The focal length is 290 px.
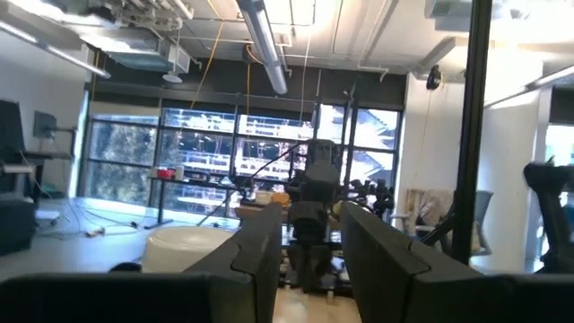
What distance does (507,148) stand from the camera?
3759 mm

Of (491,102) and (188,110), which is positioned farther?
(188,110)

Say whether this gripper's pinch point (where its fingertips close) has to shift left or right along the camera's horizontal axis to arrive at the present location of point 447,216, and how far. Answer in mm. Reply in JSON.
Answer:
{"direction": "right", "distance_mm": 387}

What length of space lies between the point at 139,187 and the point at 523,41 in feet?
19.345

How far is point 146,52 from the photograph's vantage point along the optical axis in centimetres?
430.8

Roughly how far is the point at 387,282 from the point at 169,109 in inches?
214.45

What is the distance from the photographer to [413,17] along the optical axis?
10.852ft

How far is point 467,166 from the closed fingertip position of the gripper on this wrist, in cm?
73.6

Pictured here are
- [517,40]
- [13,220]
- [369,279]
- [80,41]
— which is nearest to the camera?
[369,279]

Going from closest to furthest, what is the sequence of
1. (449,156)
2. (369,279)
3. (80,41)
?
(369,279)
(449,156)
(80,41)

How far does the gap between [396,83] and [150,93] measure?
416.4 cm

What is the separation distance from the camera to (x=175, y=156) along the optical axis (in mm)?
4890

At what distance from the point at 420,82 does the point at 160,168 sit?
14.060 ft

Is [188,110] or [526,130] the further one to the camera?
[188,110]

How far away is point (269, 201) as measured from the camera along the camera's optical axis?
2.419 m

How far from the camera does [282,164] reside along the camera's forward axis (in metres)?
4.610

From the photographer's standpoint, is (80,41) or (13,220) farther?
(80,41)

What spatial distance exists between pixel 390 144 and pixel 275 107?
6.354 ft

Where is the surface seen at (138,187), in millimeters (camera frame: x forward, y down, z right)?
(4891, 399, -2542)

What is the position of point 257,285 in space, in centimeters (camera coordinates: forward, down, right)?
(6.0, 2.5, -0.6)

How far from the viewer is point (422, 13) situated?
322.1 cm

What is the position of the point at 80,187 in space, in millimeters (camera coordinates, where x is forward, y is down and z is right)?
(5010, 411, -3631)

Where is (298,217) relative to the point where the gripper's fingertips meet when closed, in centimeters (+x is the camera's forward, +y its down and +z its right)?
(37.3, 6.9, 0.5)

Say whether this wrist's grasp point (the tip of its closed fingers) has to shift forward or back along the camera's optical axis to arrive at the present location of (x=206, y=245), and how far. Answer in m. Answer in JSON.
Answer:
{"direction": "forward", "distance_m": 0.192}

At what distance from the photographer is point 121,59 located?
4.825m

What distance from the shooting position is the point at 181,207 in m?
4.707

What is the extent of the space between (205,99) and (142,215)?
2205 mm
